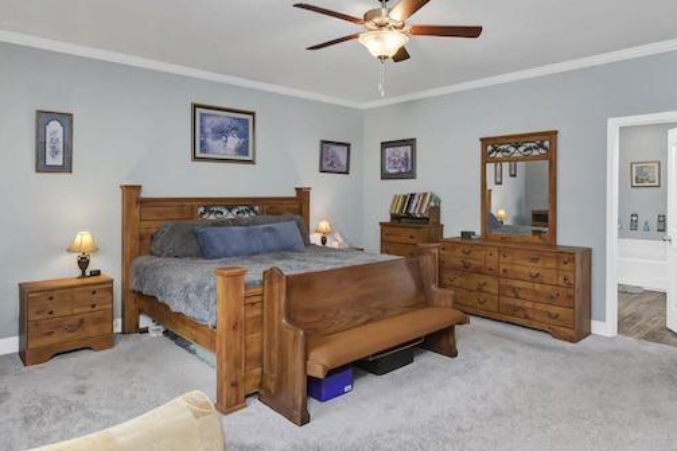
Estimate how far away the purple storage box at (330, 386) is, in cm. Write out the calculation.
Endpoints: (307, 392), (353, 378)
Actual size ~ 32.0 cm
Size in pixels = sqrt((353 - 307)**2 + (392 - 378)**2) = 48 px
Focal length ~ 470 px
Depth = focal length * actual size / size in pixels = 470 * 32.0 / 48 = 313.3 cm
